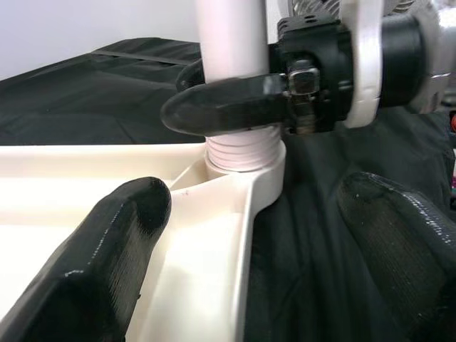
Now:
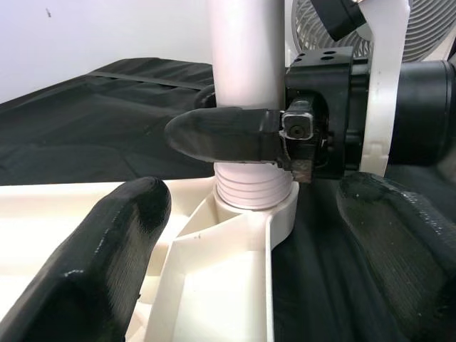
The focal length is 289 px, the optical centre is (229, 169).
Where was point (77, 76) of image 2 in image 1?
[80, 54]
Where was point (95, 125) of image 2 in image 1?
[95, 97]
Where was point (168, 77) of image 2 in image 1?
[168, 55]
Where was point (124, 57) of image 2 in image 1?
[126, 37]
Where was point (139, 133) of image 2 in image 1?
[136, 104]
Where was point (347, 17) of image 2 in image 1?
moved
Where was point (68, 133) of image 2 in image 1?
[69, 104]
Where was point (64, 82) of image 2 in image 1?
[67, 59]
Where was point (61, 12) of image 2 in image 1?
out of view
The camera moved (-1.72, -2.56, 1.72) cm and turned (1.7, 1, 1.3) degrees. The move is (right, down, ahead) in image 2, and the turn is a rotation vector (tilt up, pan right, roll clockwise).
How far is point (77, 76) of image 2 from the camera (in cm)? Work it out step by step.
Match in image 1: (80, 54)
Lens distortion: small
Corrected for the turn = (80, 54) rotated by (-1.7, -1, -1.3) degrees = (73, 66)
Parallax in y = 66 - 76 = -10 px
Pixels from centre = 66 - 169 = -103 px
Depth = (focal length * move down - pixels from centre * move ahead) / parallax = (289 * (-2.56) - (-103) * 1.72) / (-10) = (-739.84 - (-177.16)) / (-10) = -562.68 / (-10) = 56.3 cm
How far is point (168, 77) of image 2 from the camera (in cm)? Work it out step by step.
Match in image 1: (168, 55)
Lens distortion: small
Corrected for the turn = (168, 55) rotated by (-1.7, -1, -1.3) degrees = (161, 66)
Parallax in y = 66 - 77 = -11 px
Pixels from centre = 66 - 169 = -103 px
Depth = (focal length * move down - pixels from centre * move ahead) / parallax = (289 * (-2.56) - (-103) * 1.72) / (-11) = (-739.84 - (-177.16)) / (-11) = -562.68 / (-11) = 51.2 cm
